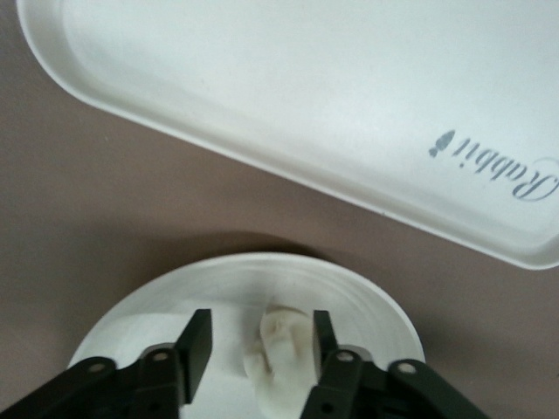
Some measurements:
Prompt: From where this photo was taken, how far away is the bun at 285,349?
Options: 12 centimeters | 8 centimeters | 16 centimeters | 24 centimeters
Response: 16 centimeters

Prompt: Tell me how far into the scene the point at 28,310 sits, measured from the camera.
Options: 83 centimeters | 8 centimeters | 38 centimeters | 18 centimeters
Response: 18 centimeters

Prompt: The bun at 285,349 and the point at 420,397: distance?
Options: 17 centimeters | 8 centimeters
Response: 8 centimeters

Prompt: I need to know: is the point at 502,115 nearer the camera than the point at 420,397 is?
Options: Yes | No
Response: No

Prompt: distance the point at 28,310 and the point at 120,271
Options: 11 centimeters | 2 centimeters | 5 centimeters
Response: 5 centimeters

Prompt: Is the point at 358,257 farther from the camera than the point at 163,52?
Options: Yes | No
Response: Yes

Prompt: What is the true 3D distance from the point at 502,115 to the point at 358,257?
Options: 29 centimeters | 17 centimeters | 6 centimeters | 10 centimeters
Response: 10 centimeters

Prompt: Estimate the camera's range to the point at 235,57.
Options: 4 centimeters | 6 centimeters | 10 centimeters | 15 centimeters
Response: 15 centimeters

